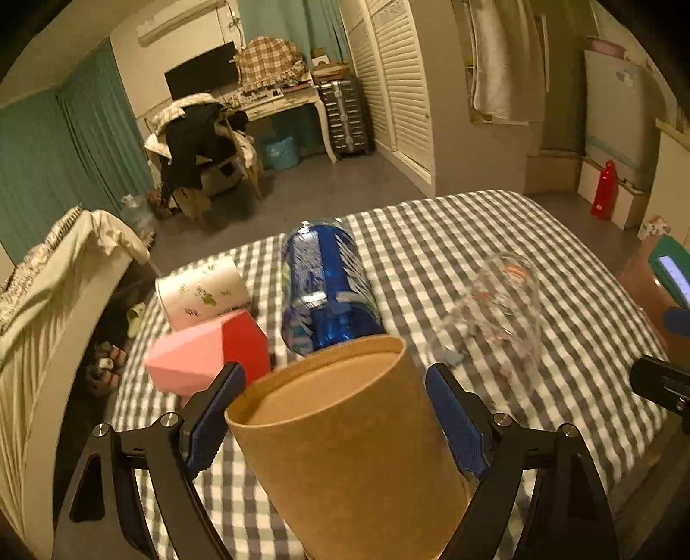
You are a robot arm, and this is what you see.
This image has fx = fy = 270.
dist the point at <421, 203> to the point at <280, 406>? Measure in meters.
0.316 meters
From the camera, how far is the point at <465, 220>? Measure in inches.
11.4 inches
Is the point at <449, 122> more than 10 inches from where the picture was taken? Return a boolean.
true
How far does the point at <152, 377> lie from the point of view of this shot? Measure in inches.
6.8 inches
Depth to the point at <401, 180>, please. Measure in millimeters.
1545 millimeters
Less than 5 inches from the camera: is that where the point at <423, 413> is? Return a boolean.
true
